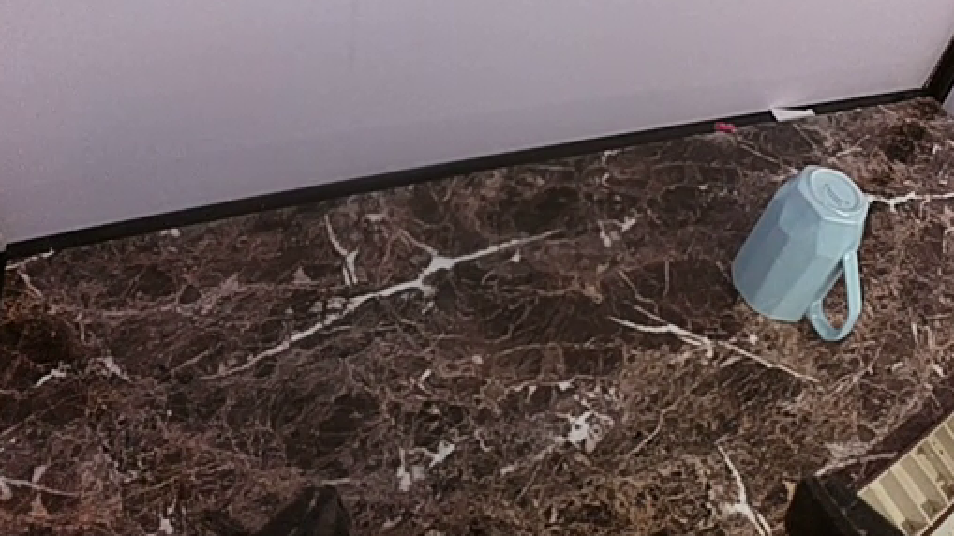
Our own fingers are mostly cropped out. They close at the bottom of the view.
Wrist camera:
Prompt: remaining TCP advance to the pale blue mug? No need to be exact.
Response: 32 centimetres

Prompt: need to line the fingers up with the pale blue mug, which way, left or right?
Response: right

